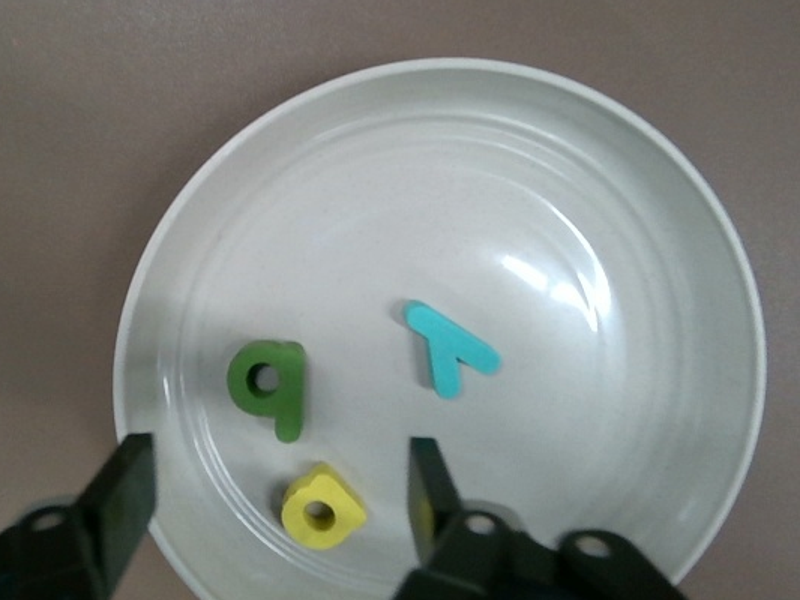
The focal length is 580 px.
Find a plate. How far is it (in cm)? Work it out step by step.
Position in the image: (491, 192)
Endpoints: (115, 360), (756, 300)
Size in pixels = sqrt((756 - 115)^2 + (360 - 300)^2) = 644 px
True size: about 19.2 cm
Distance from the camera = focal length * true size / size in pixels = 580 * 19.2 / 644 = 17.3 cm
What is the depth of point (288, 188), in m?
0.180
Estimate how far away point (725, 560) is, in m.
0.211
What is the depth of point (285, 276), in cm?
18.9
